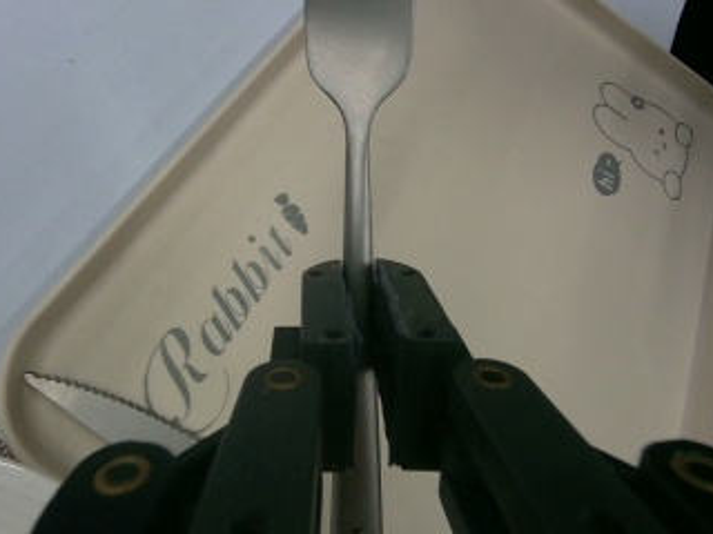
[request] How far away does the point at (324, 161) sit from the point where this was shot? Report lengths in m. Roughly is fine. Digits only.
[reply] 0.22
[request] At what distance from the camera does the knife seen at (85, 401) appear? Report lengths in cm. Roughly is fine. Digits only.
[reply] 15
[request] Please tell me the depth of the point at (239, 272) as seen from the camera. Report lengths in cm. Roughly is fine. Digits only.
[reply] 19
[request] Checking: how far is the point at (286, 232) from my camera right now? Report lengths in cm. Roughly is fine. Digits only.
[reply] 20
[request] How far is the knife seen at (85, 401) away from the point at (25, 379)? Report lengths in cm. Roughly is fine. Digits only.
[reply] 2
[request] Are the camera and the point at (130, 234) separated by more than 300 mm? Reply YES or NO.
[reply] NO
